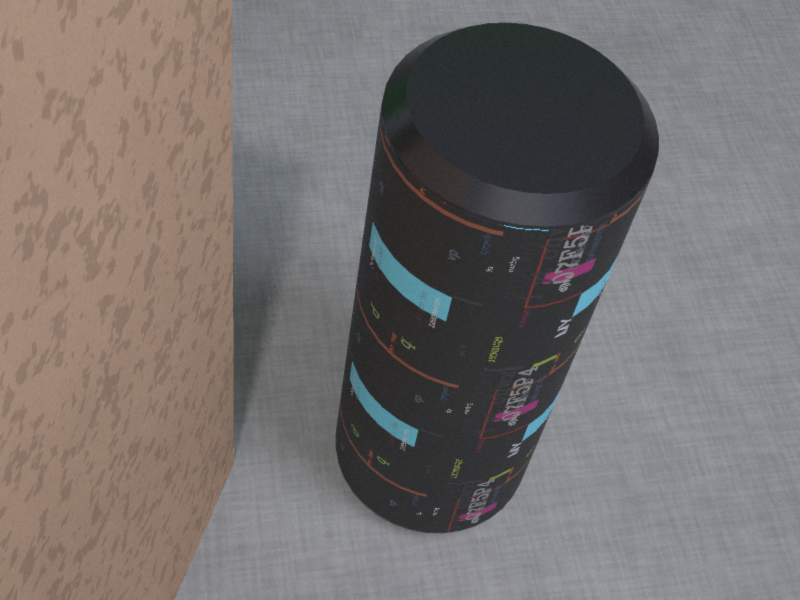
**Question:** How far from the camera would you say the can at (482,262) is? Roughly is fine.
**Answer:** From the look of it, the can at (482,262) is 21 cm from the camera.

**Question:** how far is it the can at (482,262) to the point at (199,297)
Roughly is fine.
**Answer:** Between the can at (482,262) and the point at (199,297), the distance is 6 cm.

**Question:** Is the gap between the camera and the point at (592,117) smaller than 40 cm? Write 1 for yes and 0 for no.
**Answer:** 1

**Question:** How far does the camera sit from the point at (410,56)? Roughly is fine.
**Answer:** The point at (410,56) sits 22 cm from the camera.

